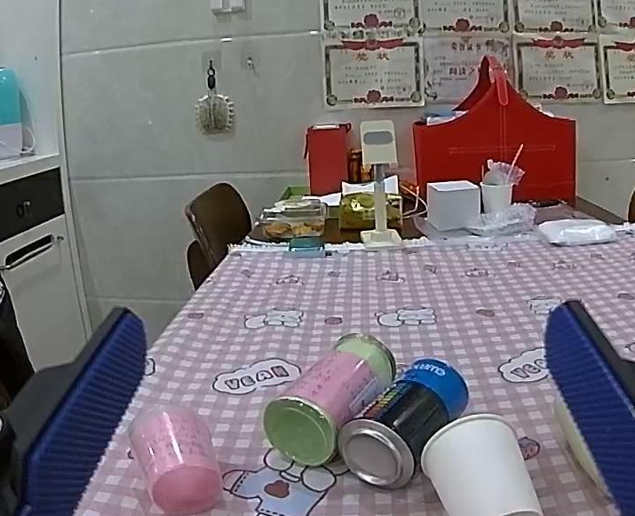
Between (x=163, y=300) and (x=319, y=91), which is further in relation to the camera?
(x=163, y=300)

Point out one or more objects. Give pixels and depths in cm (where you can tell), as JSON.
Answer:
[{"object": "pink cup", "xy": [175, 461], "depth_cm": 36.9}, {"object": "pink-green can", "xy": [330, 399], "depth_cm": 43.2}, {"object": "red bag", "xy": [495, 146]}, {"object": "white paper cup", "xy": [483, 485], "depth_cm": 32.1}]

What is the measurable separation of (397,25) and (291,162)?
0.495m

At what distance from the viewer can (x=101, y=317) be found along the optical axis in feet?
5.772

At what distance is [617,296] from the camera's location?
0.704 m

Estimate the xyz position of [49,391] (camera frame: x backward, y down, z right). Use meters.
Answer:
(-0.089, 0.026, -0.048)

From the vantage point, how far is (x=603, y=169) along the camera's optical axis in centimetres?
147.6

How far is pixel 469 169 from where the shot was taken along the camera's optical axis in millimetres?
1308

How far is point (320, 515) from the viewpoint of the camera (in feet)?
1.243

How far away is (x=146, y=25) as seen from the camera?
1.469 metres

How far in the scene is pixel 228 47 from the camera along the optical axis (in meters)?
1.470

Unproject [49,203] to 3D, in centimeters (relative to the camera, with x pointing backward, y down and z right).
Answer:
(-154.0, -13.9, -82.7)

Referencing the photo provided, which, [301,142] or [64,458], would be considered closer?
[64,458]

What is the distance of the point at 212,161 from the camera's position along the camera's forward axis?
5.150 ft

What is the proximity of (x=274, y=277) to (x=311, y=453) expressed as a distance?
49.8cm

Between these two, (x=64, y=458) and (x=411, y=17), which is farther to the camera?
(x=411, y=17)

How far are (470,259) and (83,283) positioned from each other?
52.18 inches

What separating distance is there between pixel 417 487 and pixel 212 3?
142.9 cm
